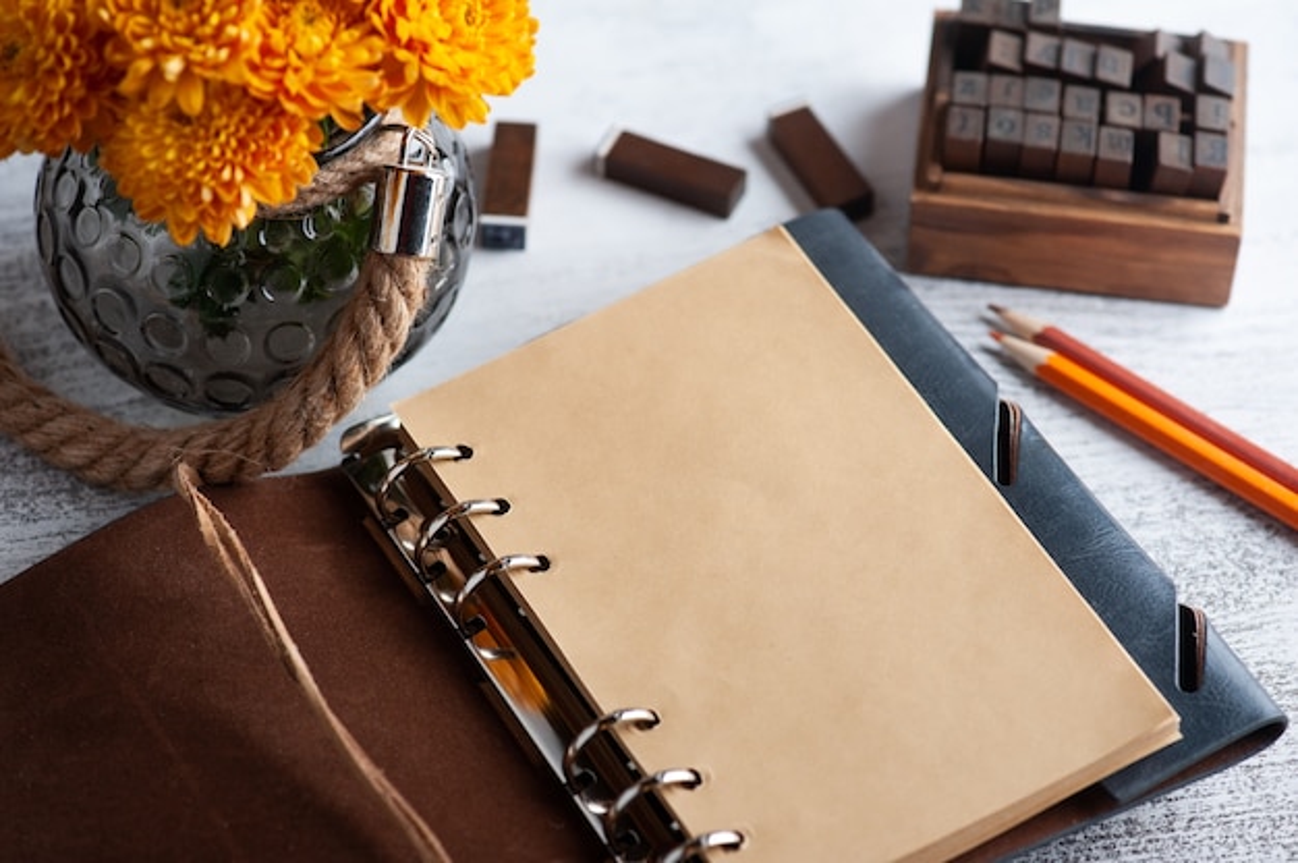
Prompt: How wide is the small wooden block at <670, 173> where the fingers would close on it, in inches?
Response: 0.6 inches

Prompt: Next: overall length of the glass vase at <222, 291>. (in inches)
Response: 3.9 inches

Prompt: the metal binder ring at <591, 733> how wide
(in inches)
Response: 0.9 inches

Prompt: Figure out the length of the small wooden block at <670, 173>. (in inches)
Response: 1.6 inches

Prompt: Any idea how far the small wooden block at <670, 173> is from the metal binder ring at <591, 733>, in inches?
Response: 8.6 inches

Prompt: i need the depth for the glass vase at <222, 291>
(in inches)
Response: 26.0 inches

